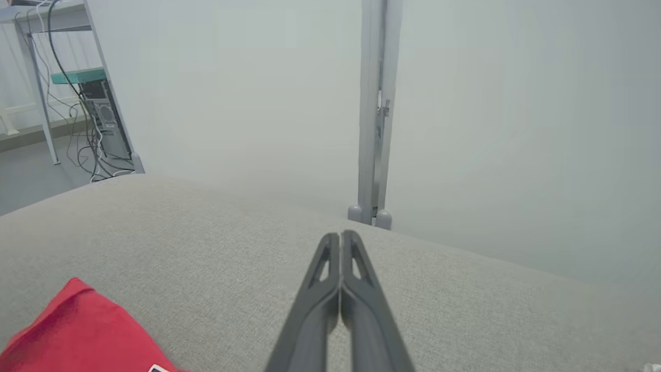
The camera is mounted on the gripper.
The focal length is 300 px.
Q1. Depth of the spot at (51, 257) from the viewer? No need to be exact.
A1. 388 millimeters.

Q2. What is the Euclidean distance between the spot at (62, 353) and the spot at (149, 21)? No need to be exact.
A2. 929 millimeters.

Q3. What is the distance between the camera and the spot at (149, 21)? No need to be exact.
A3. 861 millimeters.

Q4. Estimate the distance that separates the spot at (24, 222) and the spot at (158, 107). No need to be exact.
A4. 612 millimeters.

